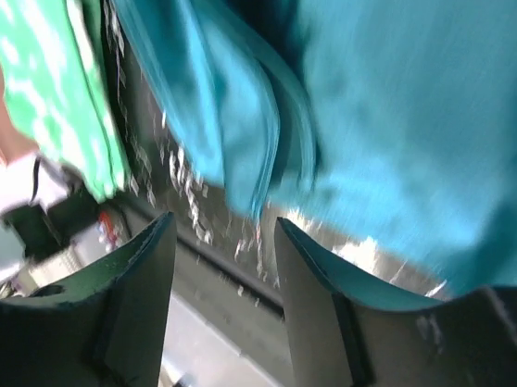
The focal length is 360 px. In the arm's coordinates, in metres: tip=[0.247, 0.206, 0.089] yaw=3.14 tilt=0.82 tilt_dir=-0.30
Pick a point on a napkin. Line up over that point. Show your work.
Napkin: at (371, 89)
Spot straight below the gripper: (328, 149)
Gap right in the picture ≈ 0.015 m
Gap up in the picture ≈ 0.039 m
Picture right, in the arm's axes = (cos(yaw), sin(yaw)) = (cos(3.14), sin(3.14)) = (-1.000, 0.002)
Picture up, in the arm's axes = (-sin(yaw), cos(yaw)) = (-0.002, -1.000)
Move = gap right * picture right + gap up * picture up = 0.015 * (-1.000, 0.002) + 0.039 * (-0.002, -1.000) = (-0.015, -0.039) m
New position = tip + move = (0.247, 0.206) + (-0.015, -0.039) = (0.232, 0.167) m
Distance to move = sqrt((-0.015)^2 + (-0.039)^2) = 0.042 m
Lined up before the move (within 0.02 m)? 0.042 >= 0.02, so no
